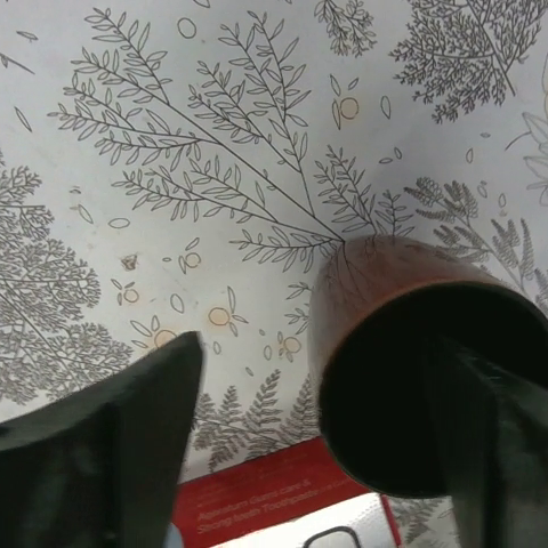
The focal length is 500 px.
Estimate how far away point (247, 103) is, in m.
0.177
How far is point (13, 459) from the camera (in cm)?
5.9
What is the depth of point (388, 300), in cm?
11.3
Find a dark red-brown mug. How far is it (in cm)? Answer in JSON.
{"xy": [399, 291], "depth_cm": 11.5}
